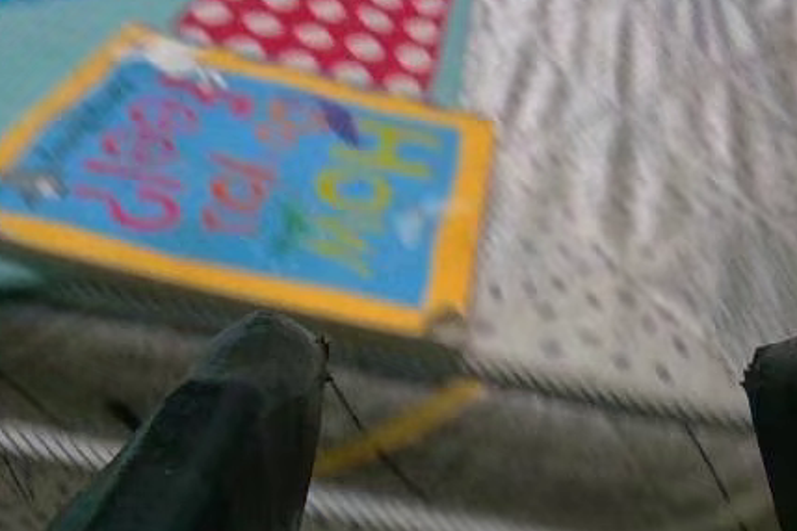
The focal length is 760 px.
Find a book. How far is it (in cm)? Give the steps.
Position in the image: (210, 171)
Opposite edges: (13, 127), (480, 225)
Size in pixels = √((480 − 13)² + (225 − 127)²) = 477 px
True size ≈ 19.1 cm
Distance = focal length × true size / size in pixels = 760 × 19.1 / 477 = 30.4 cm
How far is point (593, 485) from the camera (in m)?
0.304
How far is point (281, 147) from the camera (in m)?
0.336
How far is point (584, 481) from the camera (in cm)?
30.3
